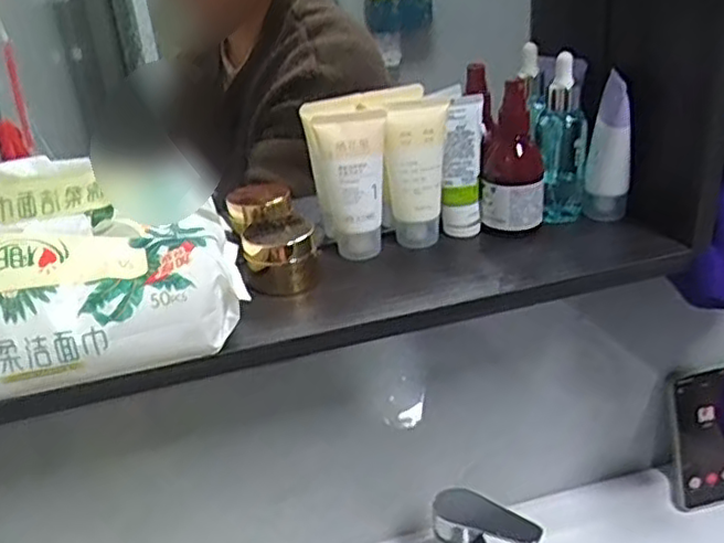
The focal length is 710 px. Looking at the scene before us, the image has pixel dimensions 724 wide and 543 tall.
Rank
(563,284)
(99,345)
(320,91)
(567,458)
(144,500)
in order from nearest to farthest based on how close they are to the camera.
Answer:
(99,345), (563,284), (144,500), (567,458), (320,91)

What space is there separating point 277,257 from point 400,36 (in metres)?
2.124

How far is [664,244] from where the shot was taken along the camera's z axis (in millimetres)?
512

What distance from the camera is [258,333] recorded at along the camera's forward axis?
43.5cm

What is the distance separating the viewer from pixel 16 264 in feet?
1.272

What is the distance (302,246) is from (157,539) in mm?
359

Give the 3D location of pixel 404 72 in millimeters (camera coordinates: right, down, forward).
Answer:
(152, -721, 2570)

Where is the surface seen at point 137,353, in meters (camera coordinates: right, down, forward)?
(-0.129, 0.047, 0.399)

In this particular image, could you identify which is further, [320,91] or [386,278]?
[320,91]

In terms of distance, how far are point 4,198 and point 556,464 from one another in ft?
2.043

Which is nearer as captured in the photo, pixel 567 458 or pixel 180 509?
pixel 180 509

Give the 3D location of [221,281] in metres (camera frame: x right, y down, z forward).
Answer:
(-0.082, 0.006, 0.407)

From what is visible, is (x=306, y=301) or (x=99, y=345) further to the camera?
(x=306, y=301)

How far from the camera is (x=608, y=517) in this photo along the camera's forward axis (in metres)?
0.754

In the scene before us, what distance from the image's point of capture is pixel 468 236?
0.550 m

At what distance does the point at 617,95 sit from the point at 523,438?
0.412m

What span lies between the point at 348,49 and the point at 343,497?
546 mm

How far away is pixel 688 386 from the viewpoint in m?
0.758

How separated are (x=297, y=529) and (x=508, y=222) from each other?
378 mm

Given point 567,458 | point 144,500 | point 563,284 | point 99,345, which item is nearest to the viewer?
point 99,345

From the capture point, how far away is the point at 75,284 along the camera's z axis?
0.395 metres

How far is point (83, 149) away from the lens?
2020 mm

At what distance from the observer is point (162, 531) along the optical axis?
66.7 cm
